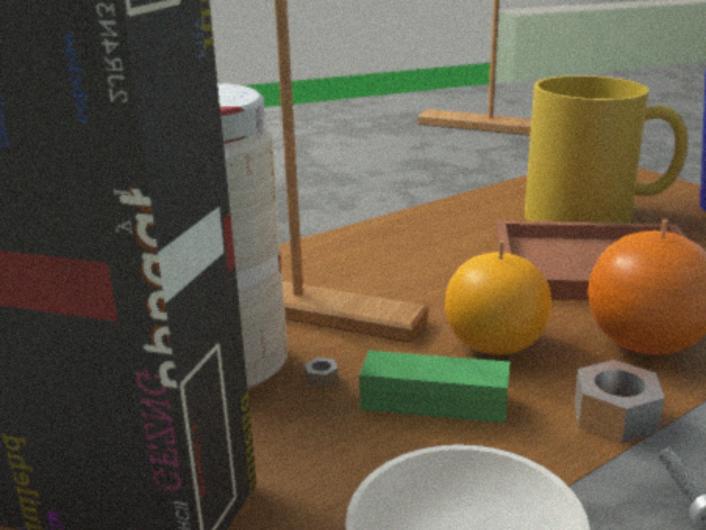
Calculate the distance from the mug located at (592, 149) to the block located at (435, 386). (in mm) 272
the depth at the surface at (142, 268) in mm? 264
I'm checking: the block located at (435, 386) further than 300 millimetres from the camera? yes
